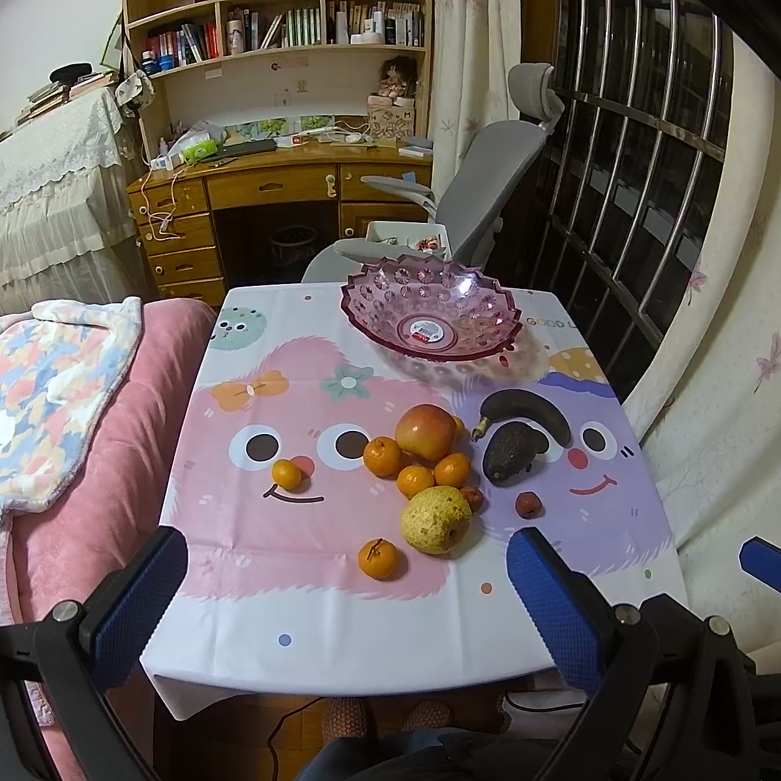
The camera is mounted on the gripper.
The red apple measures 6.3 cm across.
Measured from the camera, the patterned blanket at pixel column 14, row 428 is 64.2 cm away.
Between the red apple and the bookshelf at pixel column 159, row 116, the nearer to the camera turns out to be the red apple.
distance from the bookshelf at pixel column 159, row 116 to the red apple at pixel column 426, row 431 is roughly 181.7 cm
